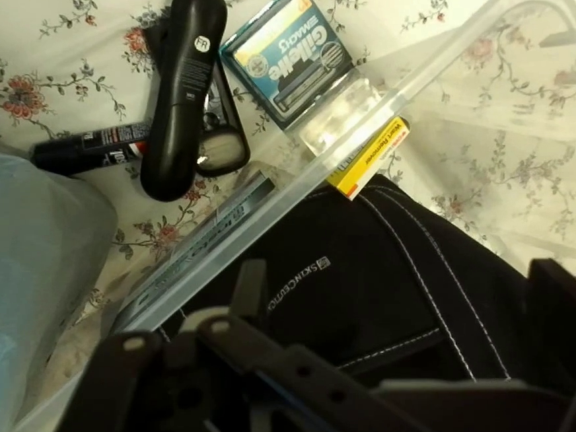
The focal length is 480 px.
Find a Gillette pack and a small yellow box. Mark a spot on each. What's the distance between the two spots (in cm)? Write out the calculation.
Gillette pack: pixel (291, 55), depth ≈ 45.5 cm
Small yellow box: pixel (369, 158), depth ≈ 46.4 cm
Offset across the image ≈ 12.2 cm
Depth offset = 46.4 − 45.5 = 0.9 cm
Distance = √(offset across the image² + depth offset²) = √(12.2² + 0.9²) = 12.2 cm
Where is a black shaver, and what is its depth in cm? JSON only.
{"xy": [183, 95], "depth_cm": 43.1}
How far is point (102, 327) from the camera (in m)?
0.527
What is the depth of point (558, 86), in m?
0.366
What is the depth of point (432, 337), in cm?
36.7
